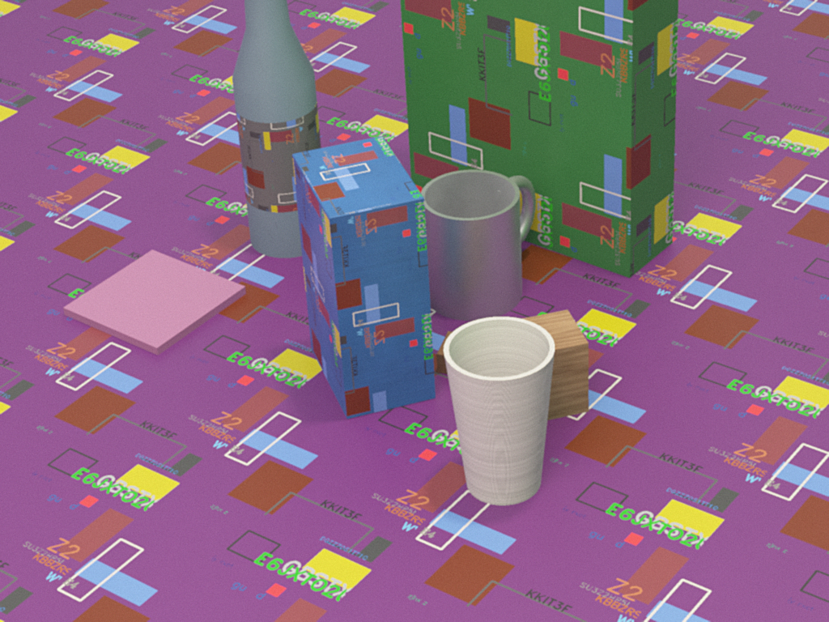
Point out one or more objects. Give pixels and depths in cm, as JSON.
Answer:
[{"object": "box", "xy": [366, 275], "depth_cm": 126.2}, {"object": "tile", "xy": [155, 301], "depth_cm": 143.9}]

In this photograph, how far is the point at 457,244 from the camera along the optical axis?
4.507ft

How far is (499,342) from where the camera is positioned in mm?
1231

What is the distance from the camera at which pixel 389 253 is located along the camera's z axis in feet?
4.13

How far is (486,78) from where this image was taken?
143.8 centimetres

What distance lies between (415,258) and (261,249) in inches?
10.12

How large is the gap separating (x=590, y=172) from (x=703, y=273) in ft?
0.37

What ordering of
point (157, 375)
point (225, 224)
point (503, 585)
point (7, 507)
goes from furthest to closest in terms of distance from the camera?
point (225, 224) > point (157, 375) > point (7, 507) > point (503, 585)

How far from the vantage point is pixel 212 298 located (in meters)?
1.44

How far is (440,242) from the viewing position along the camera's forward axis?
1380 mm

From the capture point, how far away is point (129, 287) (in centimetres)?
145.6

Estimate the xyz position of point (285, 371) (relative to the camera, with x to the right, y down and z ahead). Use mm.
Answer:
(-89, 42, 1368)

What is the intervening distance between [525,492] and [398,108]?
53.5 cm

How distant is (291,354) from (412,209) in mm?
187

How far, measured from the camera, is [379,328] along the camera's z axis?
4.223ft

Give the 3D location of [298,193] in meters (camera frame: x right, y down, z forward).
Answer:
(-0.077, -0.077, 1.311)

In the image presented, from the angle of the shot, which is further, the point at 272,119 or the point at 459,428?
the point at 272,119

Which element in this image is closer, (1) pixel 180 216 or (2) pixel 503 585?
(2) pixel 503 585
